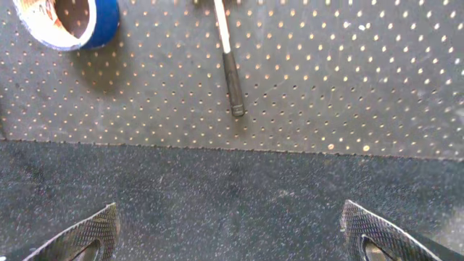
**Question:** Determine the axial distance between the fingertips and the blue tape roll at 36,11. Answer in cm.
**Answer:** 22.9

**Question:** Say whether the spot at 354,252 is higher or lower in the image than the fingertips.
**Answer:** lower

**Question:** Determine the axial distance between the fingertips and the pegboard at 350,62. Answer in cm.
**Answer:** 22.8

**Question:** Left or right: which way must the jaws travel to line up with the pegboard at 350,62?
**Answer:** right

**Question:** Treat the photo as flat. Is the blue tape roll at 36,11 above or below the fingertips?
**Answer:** above

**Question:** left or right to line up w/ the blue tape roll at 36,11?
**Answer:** left

